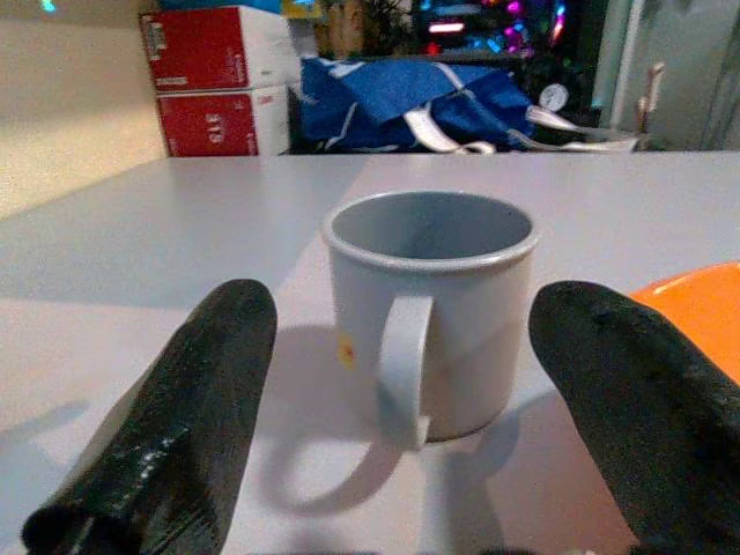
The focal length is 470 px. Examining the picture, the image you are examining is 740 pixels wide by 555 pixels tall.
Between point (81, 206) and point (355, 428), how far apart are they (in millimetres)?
473

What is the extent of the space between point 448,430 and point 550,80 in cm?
87.9

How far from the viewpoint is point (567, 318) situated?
0.290 feet

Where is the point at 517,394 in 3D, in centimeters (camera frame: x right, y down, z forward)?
(6.3, 5.1, 20.0)

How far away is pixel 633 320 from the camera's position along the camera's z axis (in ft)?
0.246

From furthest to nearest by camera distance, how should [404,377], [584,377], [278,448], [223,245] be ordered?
[223,245], [278,448], [404,377], [584,377]

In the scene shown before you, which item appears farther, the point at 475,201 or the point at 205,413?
the point at 475,201

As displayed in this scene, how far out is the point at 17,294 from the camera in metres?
0.320

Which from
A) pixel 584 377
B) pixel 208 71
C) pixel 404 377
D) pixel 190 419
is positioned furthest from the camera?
pixel 208 71

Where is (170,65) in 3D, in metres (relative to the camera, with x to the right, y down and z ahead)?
(-0.295, -0.310, 0.694)

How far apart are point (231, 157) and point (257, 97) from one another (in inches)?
3.96

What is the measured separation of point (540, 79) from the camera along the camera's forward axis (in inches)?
35.22

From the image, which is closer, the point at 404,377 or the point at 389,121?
the point at 404,377

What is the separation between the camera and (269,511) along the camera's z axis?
15.8 centimetres

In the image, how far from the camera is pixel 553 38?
3.491ft

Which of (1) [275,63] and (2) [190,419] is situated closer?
(2) [190,419]

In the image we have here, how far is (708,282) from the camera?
0.554 ft

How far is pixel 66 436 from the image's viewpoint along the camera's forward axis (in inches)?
7.59

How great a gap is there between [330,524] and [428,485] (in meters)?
0.036

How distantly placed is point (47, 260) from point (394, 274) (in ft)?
1.153

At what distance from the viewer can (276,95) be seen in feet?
2.556

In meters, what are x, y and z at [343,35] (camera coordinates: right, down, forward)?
(-0.057, -0.538, 1.053)

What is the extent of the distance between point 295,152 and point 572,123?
1.646 ft
